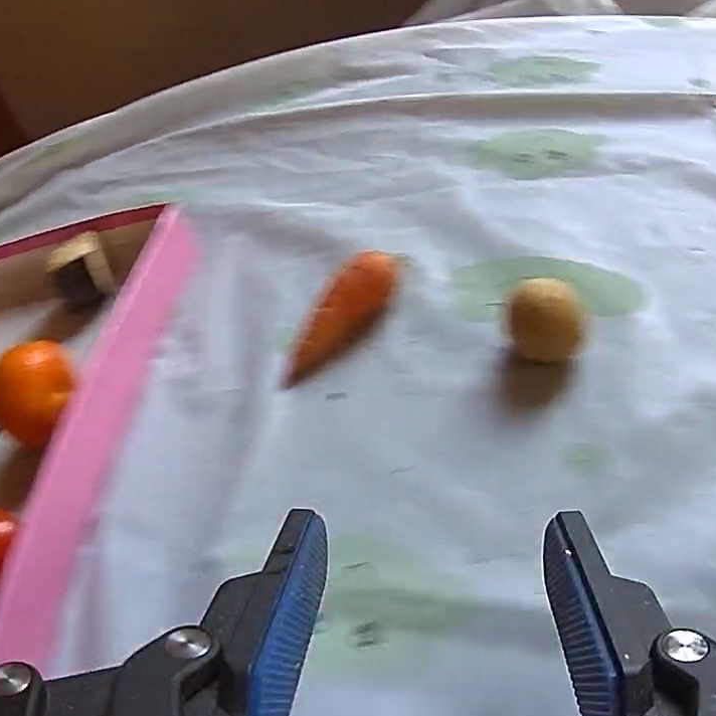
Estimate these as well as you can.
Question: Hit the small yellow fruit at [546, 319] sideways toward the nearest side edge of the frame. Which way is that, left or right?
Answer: right

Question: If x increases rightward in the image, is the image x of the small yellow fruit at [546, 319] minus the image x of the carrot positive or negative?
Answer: positive

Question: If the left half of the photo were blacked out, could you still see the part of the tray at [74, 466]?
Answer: no

